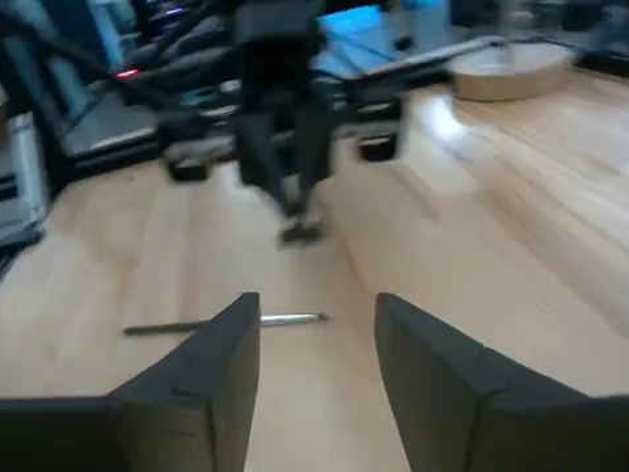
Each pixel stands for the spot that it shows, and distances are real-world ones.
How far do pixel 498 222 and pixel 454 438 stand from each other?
29.6cm

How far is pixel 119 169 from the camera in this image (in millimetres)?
604

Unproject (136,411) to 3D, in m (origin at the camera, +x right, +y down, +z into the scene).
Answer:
(-0.015, 0.014, 0.033)

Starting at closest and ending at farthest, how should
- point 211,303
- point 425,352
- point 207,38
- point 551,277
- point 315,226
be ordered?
point 425,352 < point 551,277 < point 211,303 < point 315,226 < point 207,38

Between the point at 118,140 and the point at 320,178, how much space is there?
48.5 centimetres

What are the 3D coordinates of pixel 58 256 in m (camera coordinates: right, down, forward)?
(-0.268, 0.021, 0.423)

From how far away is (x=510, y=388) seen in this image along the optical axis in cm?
6.4

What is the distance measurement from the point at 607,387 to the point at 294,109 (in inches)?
9.55

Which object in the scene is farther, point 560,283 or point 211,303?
point 211,303

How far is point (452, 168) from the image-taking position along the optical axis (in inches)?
16.64

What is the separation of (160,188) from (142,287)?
8.08 inches

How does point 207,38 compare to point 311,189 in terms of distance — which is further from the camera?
point 207,38

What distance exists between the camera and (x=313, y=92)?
31.1 cm

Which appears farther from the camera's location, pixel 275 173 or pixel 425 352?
pixel 275 173

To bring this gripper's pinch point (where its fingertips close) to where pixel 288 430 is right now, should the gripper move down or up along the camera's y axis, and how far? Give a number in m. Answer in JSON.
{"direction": "down", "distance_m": 0.082}

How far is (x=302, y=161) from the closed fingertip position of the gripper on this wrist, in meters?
0.18

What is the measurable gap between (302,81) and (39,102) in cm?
43.0

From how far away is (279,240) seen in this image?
14.59 inches

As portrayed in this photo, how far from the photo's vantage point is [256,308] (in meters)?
0.09

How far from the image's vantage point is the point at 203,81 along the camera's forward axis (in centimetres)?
90.0

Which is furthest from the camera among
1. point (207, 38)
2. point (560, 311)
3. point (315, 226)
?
point (207, 38)

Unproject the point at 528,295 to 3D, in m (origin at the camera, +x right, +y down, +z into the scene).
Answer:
(0.131, 0.037, 0.271)

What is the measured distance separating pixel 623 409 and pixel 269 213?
1.254 feet

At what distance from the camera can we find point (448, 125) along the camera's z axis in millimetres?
512

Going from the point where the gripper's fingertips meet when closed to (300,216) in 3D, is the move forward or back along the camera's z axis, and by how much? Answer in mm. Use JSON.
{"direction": "forward", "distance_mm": 153}

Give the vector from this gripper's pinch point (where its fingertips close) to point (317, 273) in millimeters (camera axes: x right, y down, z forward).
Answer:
(0, 9, 216)

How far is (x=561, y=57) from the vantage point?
1.781 feet
